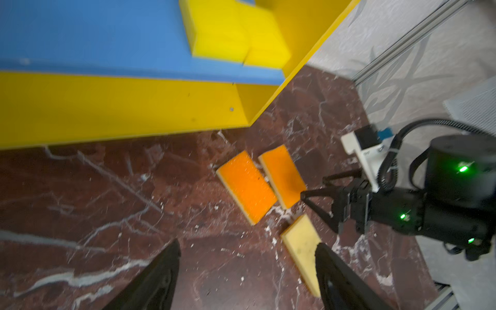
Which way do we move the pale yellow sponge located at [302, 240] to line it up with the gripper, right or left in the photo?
Left

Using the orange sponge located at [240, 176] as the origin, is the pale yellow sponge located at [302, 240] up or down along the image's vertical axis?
Down

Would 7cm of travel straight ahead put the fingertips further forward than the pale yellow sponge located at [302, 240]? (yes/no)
No

